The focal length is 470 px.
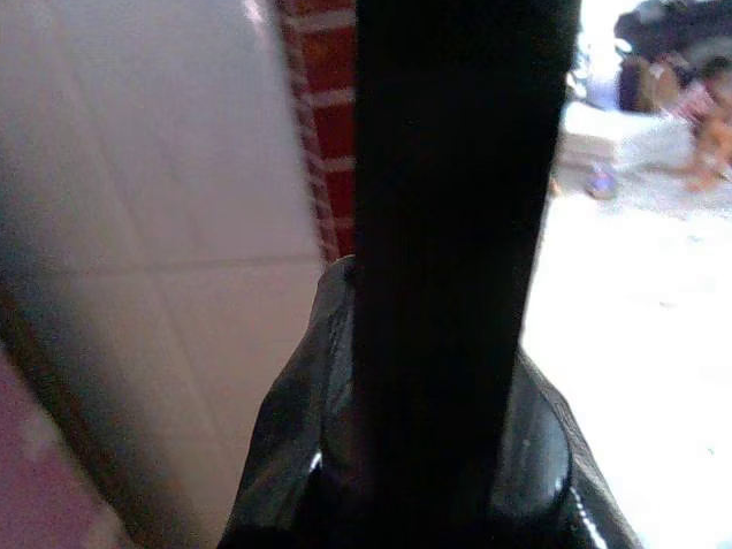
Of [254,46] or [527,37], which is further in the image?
[254,46]

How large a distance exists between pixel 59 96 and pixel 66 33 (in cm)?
5.1

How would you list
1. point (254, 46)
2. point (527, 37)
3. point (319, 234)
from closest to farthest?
point (527, 37), point (254, 46), point (319, 234)

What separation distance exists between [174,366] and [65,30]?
33.4cm

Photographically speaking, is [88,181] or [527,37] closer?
[527,37]

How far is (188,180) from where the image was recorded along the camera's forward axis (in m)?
0.41

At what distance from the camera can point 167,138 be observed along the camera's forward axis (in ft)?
1.30

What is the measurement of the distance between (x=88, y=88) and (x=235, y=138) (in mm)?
128

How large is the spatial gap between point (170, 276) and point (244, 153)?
0.16 m

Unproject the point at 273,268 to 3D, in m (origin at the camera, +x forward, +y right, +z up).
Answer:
(0.443, -0.087, 0.006)

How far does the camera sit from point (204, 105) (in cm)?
37.6

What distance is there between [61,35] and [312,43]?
0.668 ft

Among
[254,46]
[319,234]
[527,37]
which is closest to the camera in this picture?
[527,37]

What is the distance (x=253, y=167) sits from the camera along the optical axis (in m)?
0.40

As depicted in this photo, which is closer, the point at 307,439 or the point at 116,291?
the point at 307,439

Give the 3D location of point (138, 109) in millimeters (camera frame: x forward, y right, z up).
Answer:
(388, -188, 136)

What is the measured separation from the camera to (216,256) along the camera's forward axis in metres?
0.45

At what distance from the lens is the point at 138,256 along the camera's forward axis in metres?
0.46

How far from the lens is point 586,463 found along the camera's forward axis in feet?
0.20

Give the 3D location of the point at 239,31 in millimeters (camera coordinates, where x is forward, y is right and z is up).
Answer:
(343, -93, 178)

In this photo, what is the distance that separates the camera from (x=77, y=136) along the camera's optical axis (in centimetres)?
40.8

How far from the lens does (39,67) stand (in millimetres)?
383
